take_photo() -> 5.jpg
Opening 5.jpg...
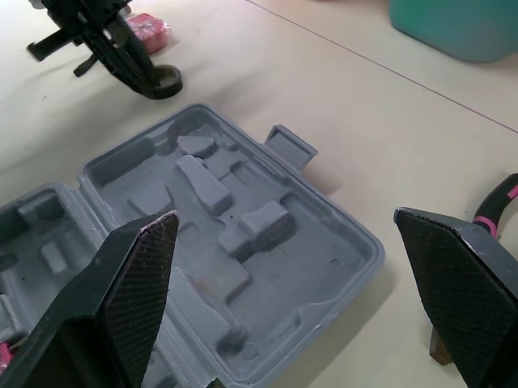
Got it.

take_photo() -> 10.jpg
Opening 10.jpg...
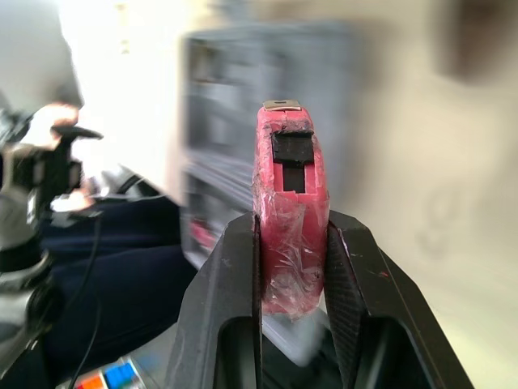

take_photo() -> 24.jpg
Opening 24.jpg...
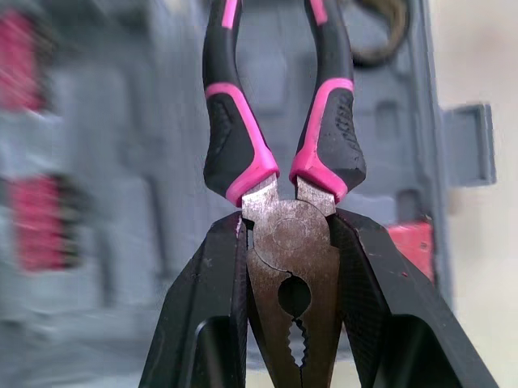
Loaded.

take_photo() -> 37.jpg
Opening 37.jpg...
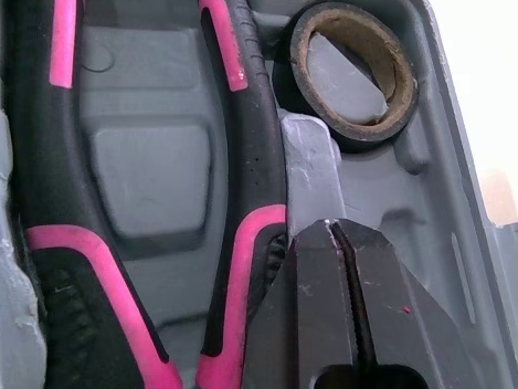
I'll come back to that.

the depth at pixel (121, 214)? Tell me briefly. The camera's distance to pixel (121, 214) comes out to 0.089 m.
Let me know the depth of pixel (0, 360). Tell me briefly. The camera's distance to pixel (0, 360) comes out to 0.072 m.
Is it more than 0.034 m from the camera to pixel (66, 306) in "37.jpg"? yes
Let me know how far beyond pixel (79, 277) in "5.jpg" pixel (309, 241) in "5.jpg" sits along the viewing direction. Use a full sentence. Subtracting the depth of pixel (79, 277) in "5.jpg" from that of pixel (309, 241) in "5.jpg" gives 0.144 m.
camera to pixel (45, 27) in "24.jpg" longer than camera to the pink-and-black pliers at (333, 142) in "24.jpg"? yes
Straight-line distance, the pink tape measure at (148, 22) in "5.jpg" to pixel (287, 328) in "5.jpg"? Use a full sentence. Going straight from the pink tape measure at (148, 22) in "5.jpg" to pixel (287, 328) in "5.jpg" covers 0.360 m.
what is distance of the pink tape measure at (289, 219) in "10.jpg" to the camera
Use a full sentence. The distance between the lens and the pink tape measure at (289, 219) in "10.jpg" is 0.075 m.
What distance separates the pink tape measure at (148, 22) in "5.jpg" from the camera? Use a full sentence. The camera sees the pink tape measure at (148, 22) in "5.jpg" at a depth of 0.362 m.
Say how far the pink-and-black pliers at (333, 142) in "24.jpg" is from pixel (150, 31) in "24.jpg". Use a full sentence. The vector from the pink-and-black pliers at (333, 142) in "24.jpg" to pixel (150, 31) in "24.jpg" has a length of 0.115 m.
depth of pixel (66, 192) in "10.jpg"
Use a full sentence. Relative to the camera, pixel (66, 192) in "10.jpg" sits at a depth of 0.342 m.
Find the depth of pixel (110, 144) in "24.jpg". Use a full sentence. The camera sees pixel (110, 144) in "24.jpg" at a depth of 0.163 m.
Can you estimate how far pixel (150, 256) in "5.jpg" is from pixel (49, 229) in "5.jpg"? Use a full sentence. The real-world distance between pixel (49, 229) in "5.jpg" and pixel (150, 256) in "5.jpg" is approximately 0.187 m.
